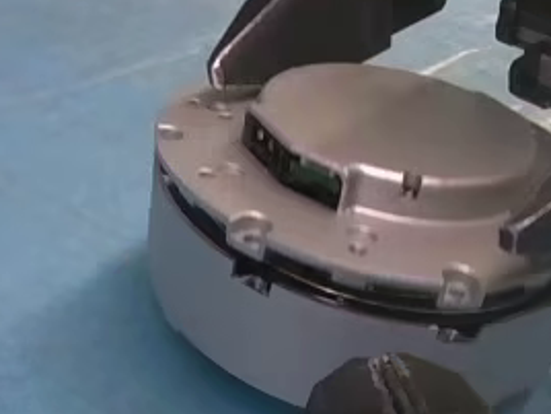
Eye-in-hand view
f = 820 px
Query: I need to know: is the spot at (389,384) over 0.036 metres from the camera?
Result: yes
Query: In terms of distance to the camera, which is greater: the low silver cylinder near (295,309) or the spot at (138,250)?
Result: the spot at (138,250)
